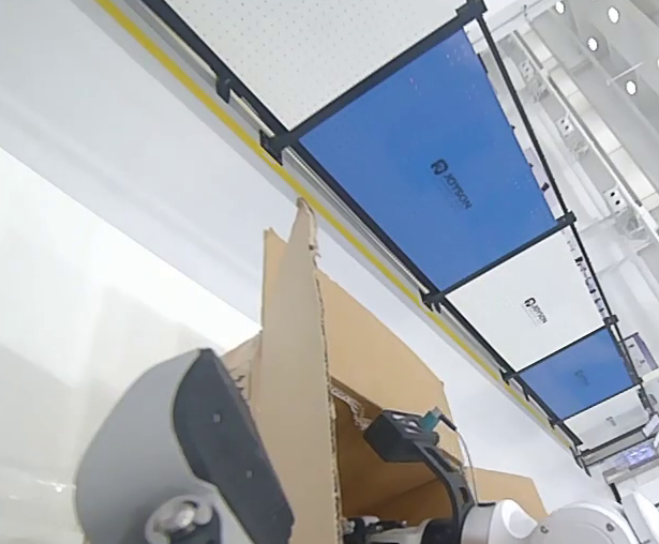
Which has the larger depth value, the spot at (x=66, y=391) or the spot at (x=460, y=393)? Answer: spot at (x=460, y=393)
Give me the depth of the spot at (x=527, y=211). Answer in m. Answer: 3.06
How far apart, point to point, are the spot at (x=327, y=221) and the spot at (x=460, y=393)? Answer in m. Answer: 1.35
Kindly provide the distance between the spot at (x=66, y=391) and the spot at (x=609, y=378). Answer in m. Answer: 5.01
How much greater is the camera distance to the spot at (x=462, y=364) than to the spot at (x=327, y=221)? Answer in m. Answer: 0.68
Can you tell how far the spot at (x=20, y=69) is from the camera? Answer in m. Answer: 1.62
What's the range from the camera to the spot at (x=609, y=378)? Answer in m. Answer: 4.44
